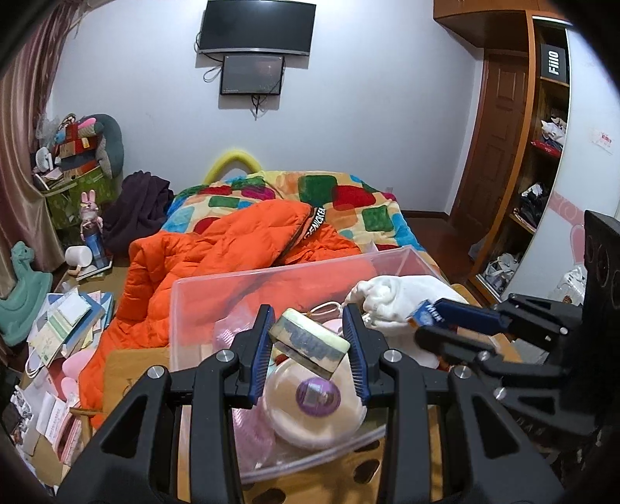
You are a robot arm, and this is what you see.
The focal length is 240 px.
Distance of pixel (362, 126) from the lens? Round it. Write numbers in words.
one hundred sixty-four centimetres
Estimate how far from the lens pixel (298, 389) is. Round it. Write numbers in words.
thirteen centimetres
How far is it from pixel (287, 384) over to pixel (384, 384)? Round it. Write numbers in words.
nine centimetres
